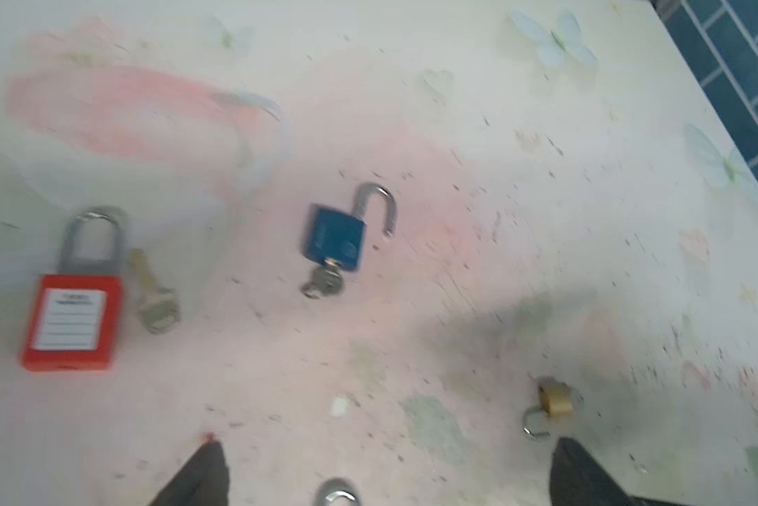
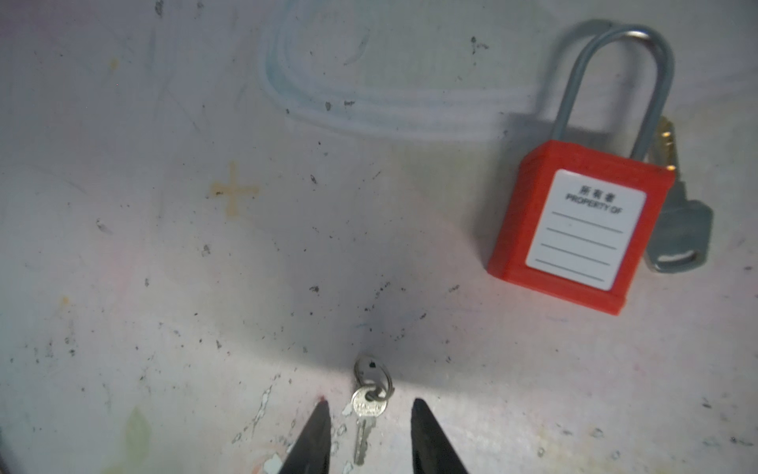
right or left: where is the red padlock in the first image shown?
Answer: Left
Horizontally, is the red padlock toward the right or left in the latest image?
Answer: Right
